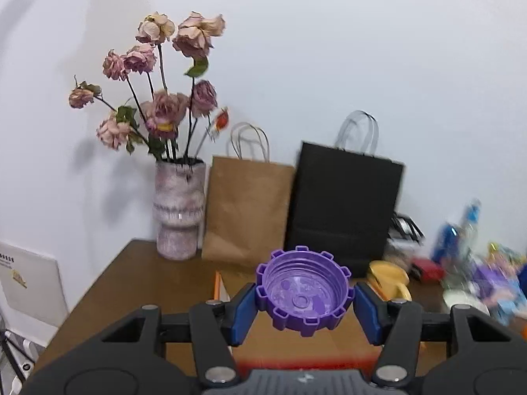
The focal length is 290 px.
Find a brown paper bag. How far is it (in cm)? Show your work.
Position in the image: (246, 212)
Opposite edges: (238, 264), (258, 128)
Size in pixels = √((258 - 238)² + (264 - 128)²) = 137 px
Real size ≈ 34.6 cm
Distance = focal length × real size / size in pixels = 290 × 34.6 / 137 = 73.2 cm
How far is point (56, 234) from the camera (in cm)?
69.9
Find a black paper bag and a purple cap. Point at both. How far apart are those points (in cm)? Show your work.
Black paper bag: pixel (344, 207), depth ≈ 69.1 cm
Purple cap: pixel (304, 294), depth ≈ 15.1 cm
Difference in the image plane ≈ 11.1 cm
Depth difference = 69.1 - 15.1 = 54.0 cm
Total distance = √(difference in the image plane² + depth difference²) = √(11.1² + 54.0²) = 55.1 cm
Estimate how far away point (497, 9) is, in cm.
66.2
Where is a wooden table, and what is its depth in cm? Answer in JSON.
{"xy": [113, 289], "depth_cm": 49.0}
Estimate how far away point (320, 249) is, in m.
0.715
